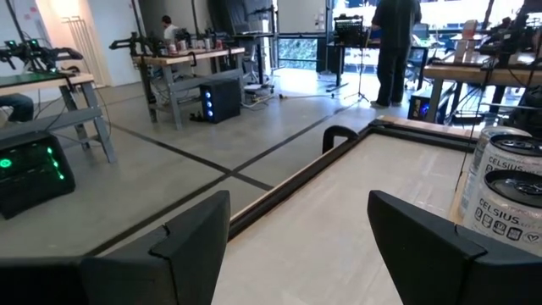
In the direction the fingers point, how far is the can at pixel (x=503, y=216) ahead of the jaws (centimetres)? about 8.0 centimetres
Checking alignment with the can at pixel (x=503, y=216): does the arm go left or right? right
